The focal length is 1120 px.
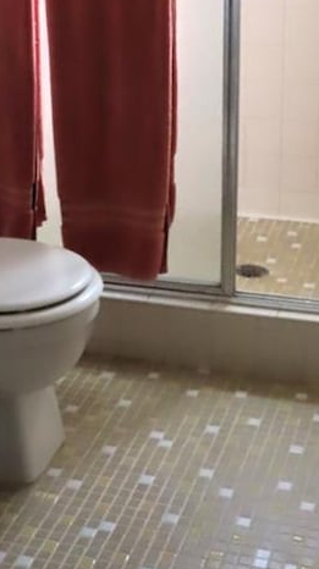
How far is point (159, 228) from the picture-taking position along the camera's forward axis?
8.39 feet

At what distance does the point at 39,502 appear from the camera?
86.7 inches

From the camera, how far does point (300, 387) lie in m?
2.63

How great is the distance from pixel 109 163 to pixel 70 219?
0.17 metres

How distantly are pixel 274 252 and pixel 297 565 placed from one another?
1.32m

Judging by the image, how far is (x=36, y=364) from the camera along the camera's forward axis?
6.88 feet

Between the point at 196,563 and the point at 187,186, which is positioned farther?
the point at 187,186

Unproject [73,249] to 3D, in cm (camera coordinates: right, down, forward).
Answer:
(-20, -8, 262)

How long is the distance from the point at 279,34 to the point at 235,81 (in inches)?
32.9

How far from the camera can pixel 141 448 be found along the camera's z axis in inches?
93.6

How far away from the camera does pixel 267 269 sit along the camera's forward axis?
306cm

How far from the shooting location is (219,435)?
243cm

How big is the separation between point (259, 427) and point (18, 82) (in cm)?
94

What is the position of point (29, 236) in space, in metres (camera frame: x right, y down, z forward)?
(-0.31, -0.11, 2.65)

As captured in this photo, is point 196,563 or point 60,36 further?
point 60,36

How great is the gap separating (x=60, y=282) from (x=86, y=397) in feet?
1.69

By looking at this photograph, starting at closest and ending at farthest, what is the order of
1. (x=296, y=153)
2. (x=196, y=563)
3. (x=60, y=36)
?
(x=196, y=563) → (x=60, y=36) → (x=296, y=153)

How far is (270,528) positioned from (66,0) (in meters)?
1.19

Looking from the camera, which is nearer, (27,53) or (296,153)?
(27,53)

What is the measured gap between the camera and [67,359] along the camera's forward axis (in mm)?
2157

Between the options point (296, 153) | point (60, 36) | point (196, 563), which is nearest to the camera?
point (196, 563)

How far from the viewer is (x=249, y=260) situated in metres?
3.12

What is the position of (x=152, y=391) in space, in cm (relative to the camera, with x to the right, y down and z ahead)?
(-2, 25, 261)
